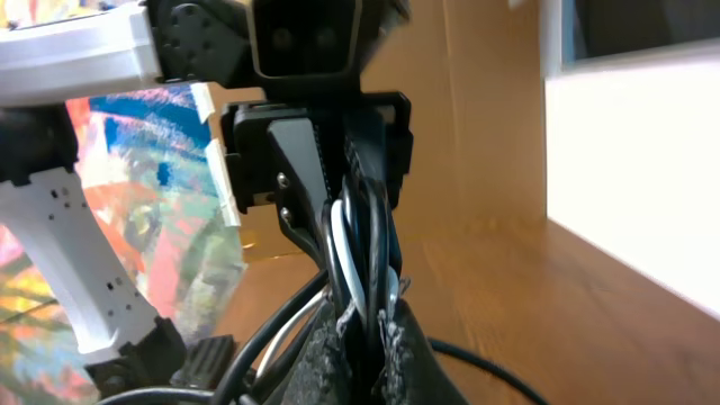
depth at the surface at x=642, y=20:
0.634 m
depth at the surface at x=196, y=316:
1.051 m
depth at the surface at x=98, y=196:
0.941 m
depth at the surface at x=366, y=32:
0.154 m
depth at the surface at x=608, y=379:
0.449 m
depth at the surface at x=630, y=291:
0.604 m
